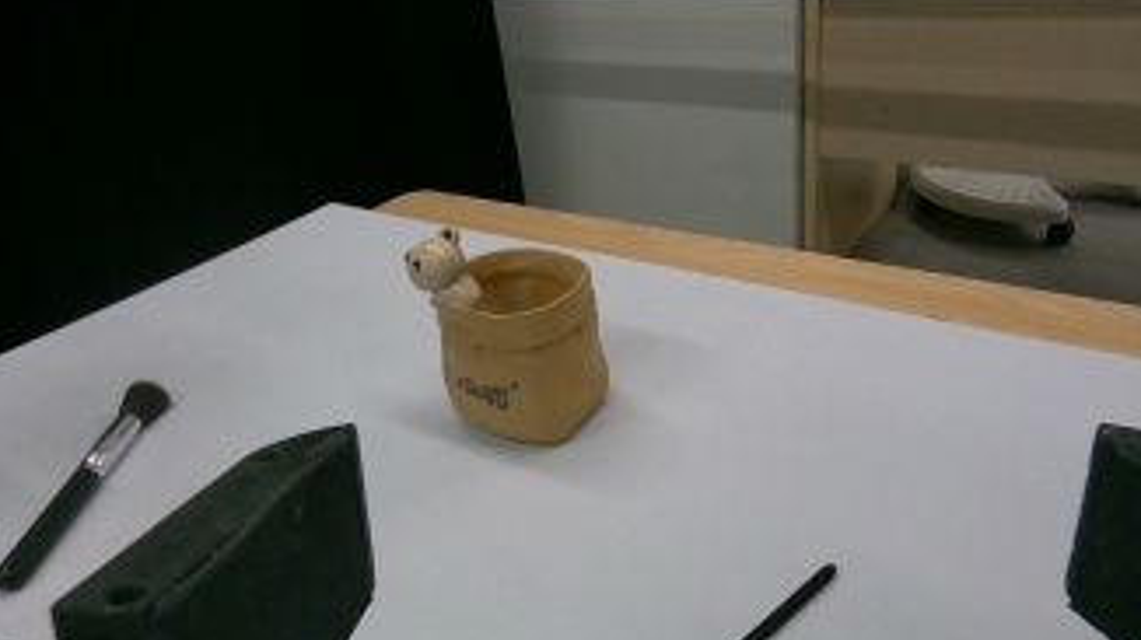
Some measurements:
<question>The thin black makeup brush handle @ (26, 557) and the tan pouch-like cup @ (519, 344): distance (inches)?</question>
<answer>Approximately 9.7 in.</answer>
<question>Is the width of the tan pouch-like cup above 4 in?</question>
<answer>no</answer>
